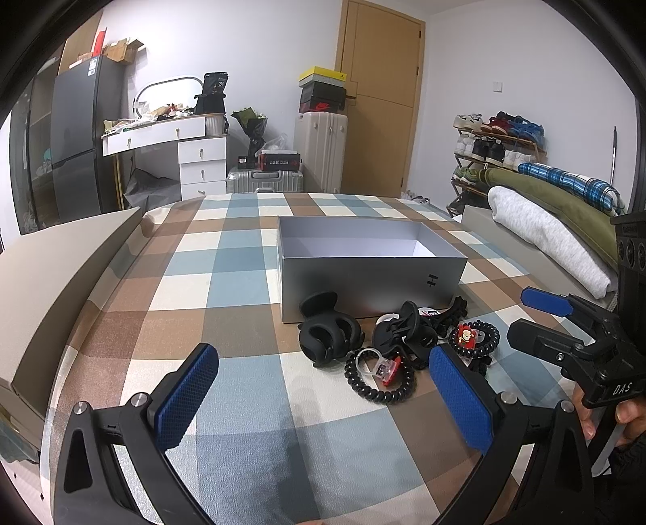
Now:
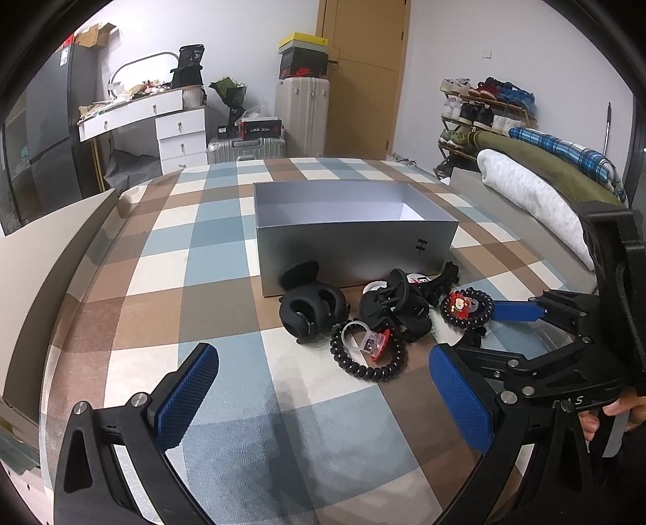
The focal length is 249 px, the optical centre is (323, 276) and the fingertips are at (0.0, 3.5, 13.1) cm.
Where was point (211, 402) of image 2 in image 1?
[226, 413]
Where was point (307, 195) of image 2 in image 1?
[326, 230]
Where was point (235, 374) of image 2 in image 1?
[253, 391]
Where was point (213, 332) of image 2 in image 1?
[234, 352]
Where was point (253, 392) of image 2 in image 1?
[269, 408]
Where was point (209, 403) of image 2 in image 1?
[224, 415]
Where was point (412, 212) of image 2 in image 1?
[424, 249]
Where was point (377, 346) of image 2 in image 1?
[388, 371]
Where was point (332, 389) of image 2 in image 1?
[345, 409]
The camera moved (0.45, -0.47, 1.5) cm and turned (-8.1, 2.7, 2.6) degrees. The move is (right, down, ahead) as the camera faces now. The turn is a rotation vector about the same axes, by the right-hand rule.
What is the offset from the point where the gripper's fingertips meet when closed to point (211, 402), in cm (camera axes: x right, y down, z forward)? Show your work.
Same point in image 1: (226, 413)
Lens distortion: too large to triangulate
Depth: about 12.6 cm
Right of the camera: about -6.8 cm
Down from the camera: about 7.6 cm
Offset = (right, down, depth) - fingertips = (-6.8, 7.6, 12.6) - (0.0, 3.5, 13.1) = (-6.8, 4.1, -0.5) cm
Between the fingers? no
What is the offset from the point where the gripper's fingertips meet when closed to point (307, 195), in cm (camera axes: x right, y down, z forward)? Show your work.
Same point in image 1: (326, 230)
Lens distortion: small
Without the rotation = (326, 230) rotated by (8.1, -2.7, -2.6) degrees = (311, 192)
Shift in x = 311 - 307 = 4 px, too small to triangulate
Depth: about 25.0 cm
Right of the camera: about -1.6 cm
Down from the camera: about -8.5 cm
Offset = (right, down, depth) - fingertips = (-1.6, -8.5, 25.0) - (0.0, 3.5, 13.1) = (-1.6, -12.0, 11.9) cm
Between the fingers? no
